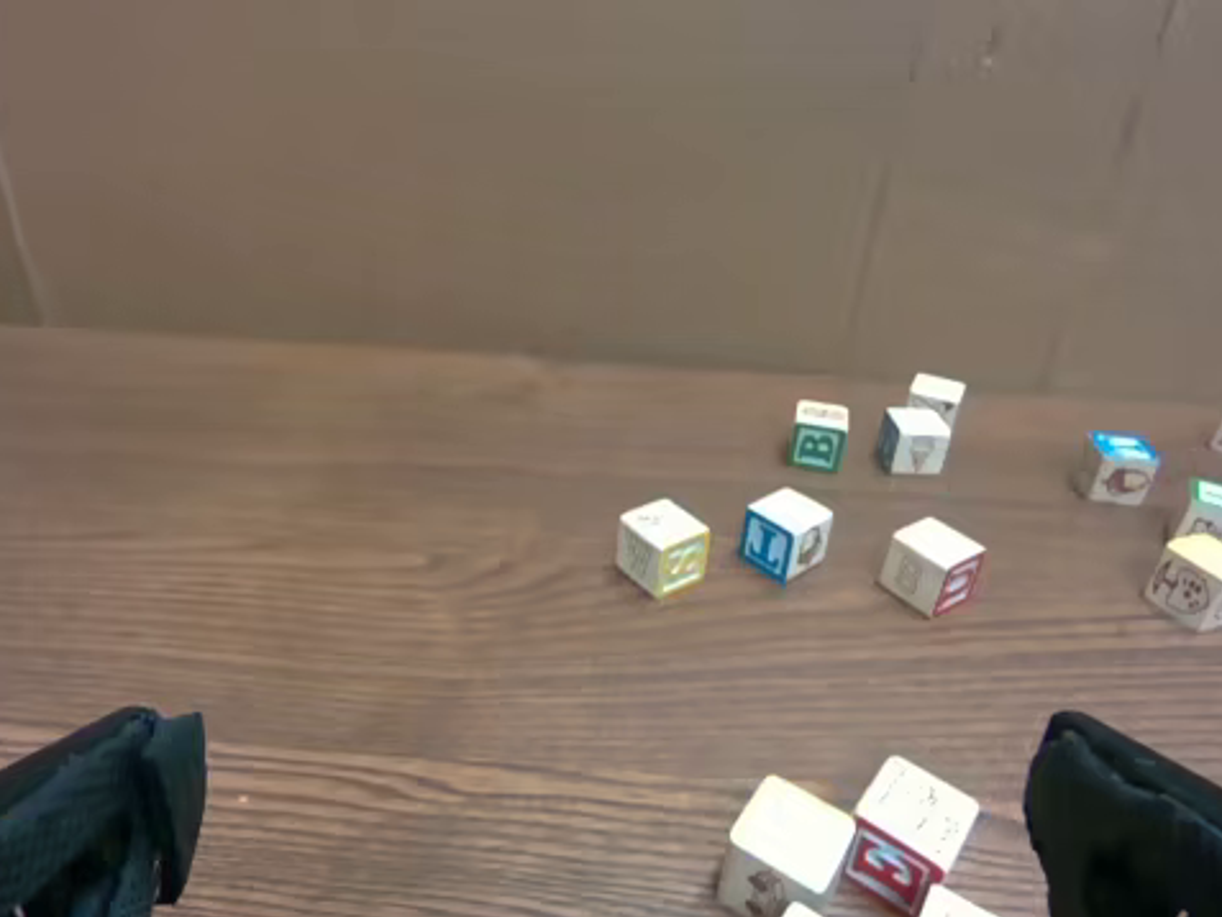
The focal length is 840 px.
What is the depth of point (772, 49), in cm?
51.7
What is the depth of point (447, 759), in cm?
29.9
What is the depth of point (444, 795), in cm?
28.5
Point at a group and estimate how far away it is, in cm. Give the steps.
Pixel: (851, 833)
Opposite edges: (731, 838), (964, 838)
Apparent size = 964 − 731 = 233 px
Real size ≈ 7.0 cm
Distance = focal length × real size / apparent size = 840 × 7.0 / 233 = 25.2 cm
